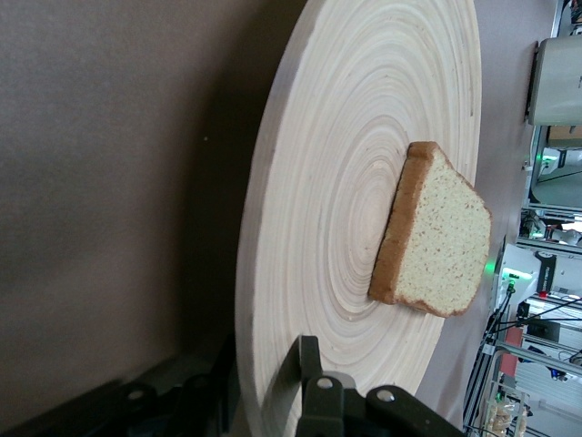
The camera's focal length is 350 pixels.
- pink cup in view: false
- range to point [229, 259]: 148 mm
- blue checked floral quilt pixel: no blue checked floral quilt visible
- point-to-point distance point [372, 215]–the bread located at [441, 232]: 74 mm
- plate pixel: [318, 182]
